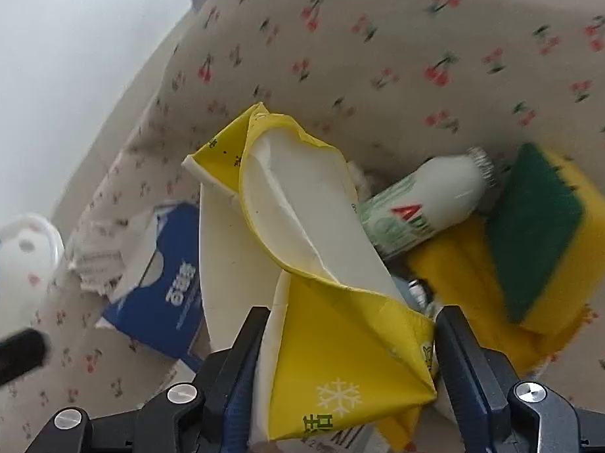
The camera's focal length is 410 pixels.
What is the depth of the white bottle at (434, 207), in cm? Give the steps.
True span ~ 3.5 cm
Edge pixels: (412, 173), (448, 228)
Span in the image = sqrt((448 - 412)**2 + (228 - 173)**2) = 66 px
Depth = focal length * true span / span in the image = 410 * 3.5 / 66 = 21.7 cm
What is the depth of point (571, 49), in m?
0.171
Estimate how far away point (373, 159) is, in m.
0.252
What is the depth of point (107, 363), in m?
0.227
